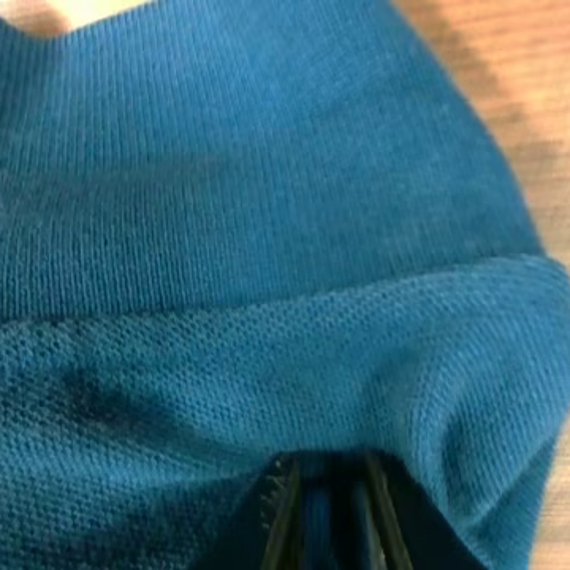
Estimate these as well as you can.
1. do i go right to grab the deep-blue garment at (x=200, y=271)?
No
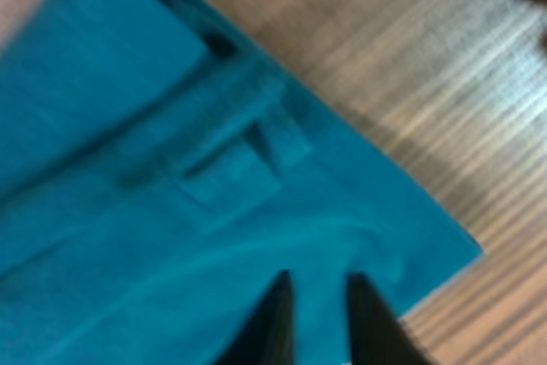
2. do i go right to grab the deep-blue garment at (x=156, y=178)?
No
